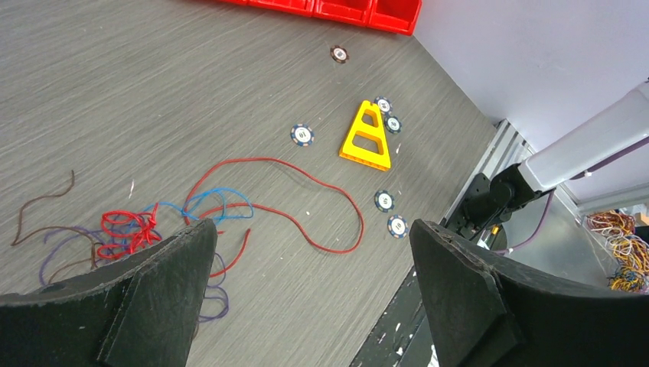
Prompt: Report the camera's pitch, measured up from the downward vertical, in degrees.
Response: 32°

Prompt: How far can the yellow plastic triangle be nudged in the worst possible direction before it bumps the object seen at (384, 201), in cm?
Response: 3.9 cm

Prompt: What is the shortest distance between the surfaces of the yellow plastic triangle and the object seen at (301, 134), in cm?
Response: 4.9 cm

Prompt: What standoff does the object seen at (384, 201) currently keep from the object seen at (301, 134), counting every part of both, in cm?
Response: 14.1 cm

